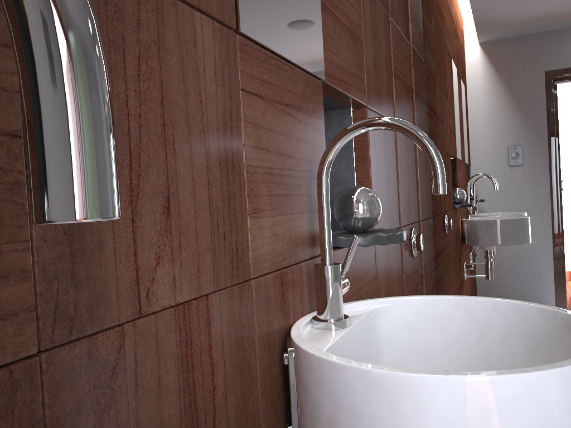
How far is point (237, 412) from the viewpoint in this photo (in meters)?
0.59

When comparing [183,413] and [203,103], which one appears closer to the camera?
[183,413]

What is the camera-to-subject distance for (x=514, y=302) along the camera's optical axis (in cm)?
80

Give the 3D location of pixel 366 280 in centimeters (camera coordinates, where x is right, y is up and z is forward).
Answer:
(19, -15, 113)

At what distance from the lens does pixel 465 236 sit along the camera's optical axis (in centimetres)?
200

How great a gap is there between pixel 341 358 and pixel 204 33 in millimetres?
404

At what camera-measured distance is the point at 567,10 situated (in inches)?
71.7

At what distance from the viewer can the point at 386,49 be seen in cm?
143

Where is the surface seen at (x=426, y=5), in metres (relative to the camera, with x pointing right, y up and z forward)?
(0.58, 0.86, 2.03)

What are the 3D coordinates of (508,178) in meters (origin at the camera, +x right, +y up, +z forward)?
(0.87, 0.14, 1.93)

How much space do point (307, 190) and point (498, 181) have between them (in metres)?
1.38

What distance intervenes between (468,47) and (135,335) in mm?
1915

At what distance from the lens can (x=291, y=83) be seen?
785mm

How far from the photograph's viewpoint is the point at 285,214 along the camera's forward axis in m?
0.74

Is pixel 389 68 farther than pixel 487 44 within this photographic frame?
No

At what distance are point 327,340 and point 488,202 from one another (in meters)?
1.50

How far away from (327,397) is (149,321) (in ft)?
0.79

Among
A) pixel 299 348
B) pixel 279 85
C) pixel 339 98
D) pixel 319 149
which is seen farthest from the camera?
pixel 339 98

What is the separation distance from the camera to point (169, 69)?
0.50 metres

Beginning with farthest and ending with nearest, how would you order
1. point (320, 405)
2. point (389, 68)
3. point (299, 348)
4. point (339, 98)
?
point (389, 68) → point (339, 98) → point (299, 348) → point (320, 405)

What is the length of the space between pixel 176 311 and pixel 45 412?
160 millimetres

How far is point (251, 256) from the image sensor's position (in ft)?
2.10

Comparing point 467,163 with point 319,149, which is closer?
point 319,149
